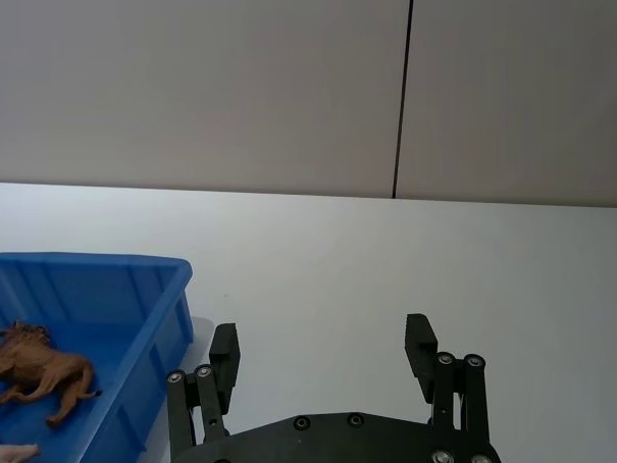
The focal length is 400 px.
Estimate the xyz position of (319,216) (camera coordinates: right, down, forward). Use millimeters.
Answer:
(14, -19, 506)

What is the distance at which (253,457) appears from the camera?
4.18 inches

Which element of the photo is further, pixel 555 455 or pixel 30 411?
pixel 30 411

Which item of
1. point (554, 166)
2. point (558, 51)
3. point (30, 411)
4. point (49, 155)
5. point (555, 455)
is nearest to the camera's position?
point (555, 455)

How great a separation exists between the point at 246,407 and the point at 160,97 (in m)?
0.402

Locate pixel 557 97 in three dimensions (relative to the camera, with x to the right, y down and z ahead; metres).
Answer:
(0.286, -0.154, 0.455)

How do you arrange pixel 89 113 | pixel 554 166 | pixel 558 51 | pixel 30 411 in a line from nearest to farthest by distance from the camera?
pixel 30 411
pixel 558 51
pixel 554 166
pixel 89 113

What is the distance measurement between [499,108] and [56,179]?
0.624 metres

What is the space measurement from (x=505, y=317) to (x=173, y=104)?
0.456 meters

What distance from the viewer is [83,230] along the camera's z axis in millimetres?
491

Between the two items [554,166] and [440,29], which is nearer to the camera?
[440,29]

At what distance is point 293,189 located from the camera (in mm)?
566

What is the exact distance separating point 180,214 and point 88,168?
18.6 centimetres

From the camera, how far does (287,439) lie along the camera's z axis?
0.110m

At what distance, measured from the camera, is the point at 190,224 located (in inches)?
19.58

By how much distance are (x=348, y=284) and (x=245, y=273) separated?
4.22 inches

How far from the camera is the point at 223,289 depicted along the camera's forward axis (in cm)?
40.1

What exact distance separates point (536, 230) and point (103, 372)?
1.547ft

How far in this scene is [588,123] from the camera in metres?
0.466

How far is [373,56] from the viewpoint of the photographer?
45.9 cm

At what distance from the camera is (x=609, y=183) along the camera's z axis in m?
0.502

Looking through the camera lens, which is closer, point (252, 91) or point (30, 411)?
point (30, 411)

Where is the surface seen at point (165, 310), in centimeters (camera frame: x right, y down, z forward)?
(-9.8, 5.4, 27.6)
